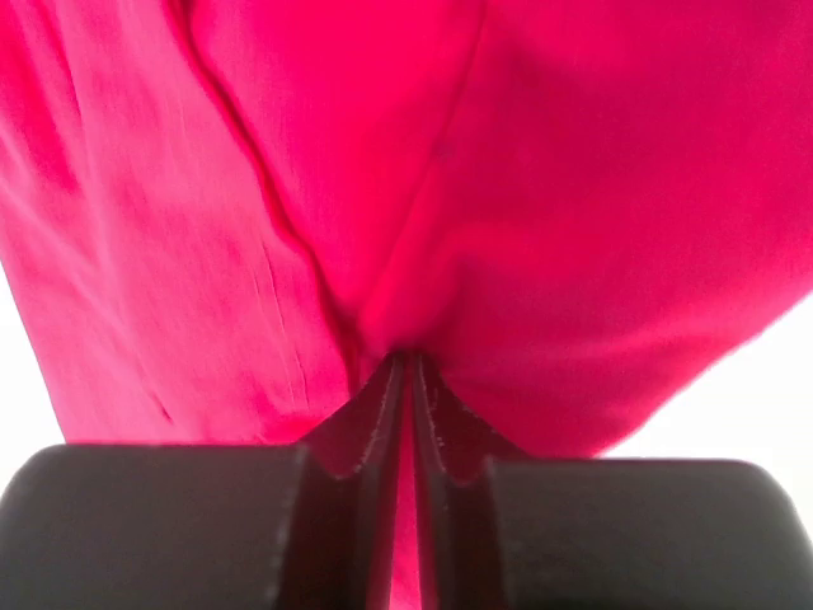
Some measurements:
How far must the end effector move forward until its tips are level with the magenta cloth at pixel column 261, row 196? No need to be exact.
29 mm

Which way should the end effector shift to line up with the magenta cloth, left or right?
Left

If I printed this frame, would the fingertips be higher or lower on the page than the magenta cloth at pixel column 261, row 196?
Lower

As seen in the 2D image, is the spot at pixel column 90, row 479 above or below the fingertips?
Below

